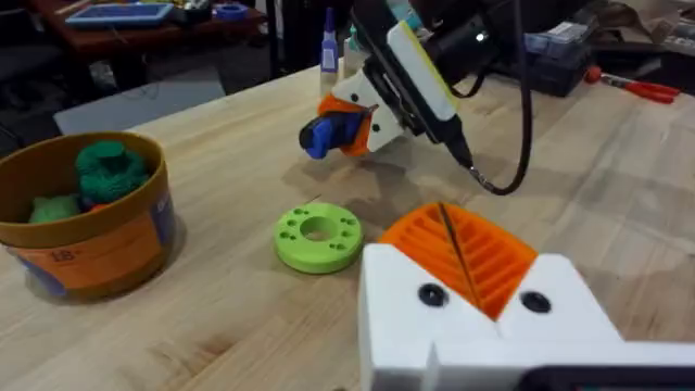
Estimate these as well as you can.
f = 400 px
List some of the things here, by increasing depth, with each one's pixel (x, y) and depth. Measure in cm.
brown plastic bucket: [114, 249]; 31.5 cm
light green toy: [46, 210]; 33.6 cm
dark green toy: [108, 171]; 34.7 cm
green round disc: [311, 238]; 41.1 cm
red handled pliers: [658, 92]; 74.6 cm

